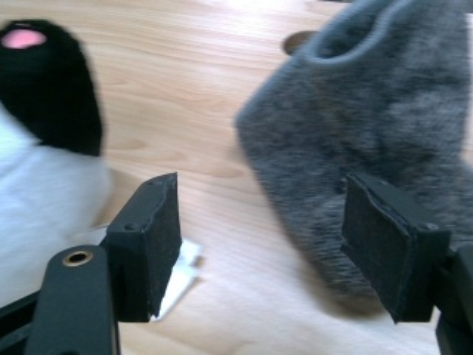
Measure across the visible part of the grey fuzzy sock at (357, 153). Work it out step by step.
True size ≈ 11.6 cm
Opposite edges: (267, 199), (471, 97)
Apparent size = √((471 - 267)² + (199 - 97)²) = 228 px
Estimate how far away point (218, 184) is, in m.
0.224
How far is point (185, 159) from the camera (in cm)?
24.2
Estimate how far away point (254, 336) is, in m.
0.165
